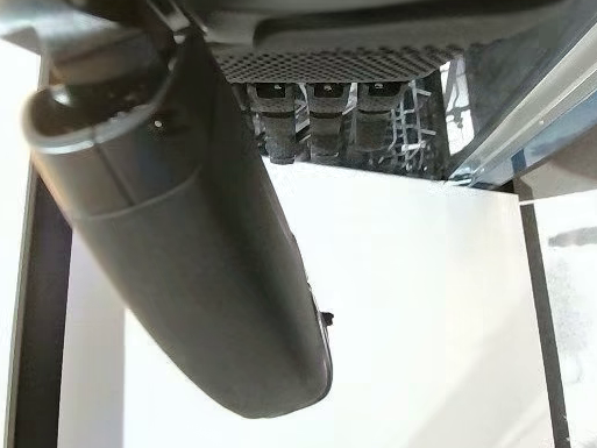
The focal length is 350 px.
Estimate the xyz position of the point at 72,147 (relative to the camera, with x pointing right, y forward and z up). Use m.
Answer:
(-0.029, 0.044, 0.010)

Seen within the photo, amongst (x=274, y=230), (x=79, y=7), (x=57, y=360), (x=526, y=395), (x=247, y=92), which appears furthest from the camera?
(x=526, y=395)

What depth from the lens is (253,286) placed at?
64 mm

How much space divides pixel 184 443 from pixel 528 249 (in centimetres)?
71.3

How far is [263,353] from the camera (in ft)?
0.239

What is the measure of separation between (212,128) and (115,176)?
0.050 feet

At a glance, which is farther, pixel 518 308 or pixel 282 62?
pixel 518 308

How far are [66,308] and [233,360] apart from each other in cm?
24.6

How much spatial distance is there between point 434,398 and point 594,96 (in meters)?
0.381

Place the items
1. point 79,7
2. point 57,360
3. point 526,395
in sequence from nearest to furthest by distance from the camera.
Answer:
point 79,7
point 57,360
point 526,395

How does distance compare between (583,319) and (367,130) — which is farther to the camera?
(583,319)

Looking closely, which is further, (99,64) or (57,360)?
(57,360)

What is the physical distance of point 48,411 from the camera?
0.237 m

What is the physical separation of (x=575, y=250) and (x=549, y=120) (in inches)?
17.51

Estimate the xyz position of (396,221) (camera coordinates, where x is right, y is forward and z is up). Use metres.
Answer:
(0.141, 0.508, 0.003)

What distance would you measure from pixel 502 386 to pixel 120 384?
0.553 metres

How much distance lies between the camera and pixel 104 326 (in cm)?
26.9

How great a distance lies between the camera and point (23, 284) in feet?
0.789

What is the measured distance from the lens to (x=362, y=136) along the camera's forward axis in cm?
15.8

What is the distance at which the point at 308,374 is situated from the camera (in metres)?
0.084

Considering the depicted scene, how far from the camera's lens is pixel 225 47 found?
0.210ft

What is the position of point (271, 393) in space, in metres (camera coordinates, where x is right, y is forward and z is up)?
(-0.006, 0.081, -0.040)

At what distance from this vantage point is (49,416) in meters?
0.236
